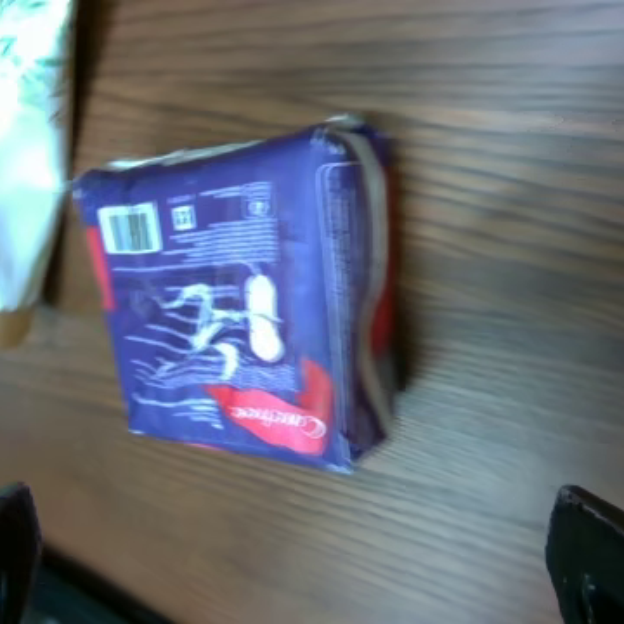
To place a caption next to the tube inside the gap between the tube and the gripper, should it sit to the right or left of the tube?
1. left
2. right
2
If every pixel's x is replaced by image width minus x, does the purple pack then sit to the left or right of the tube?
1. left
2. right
1
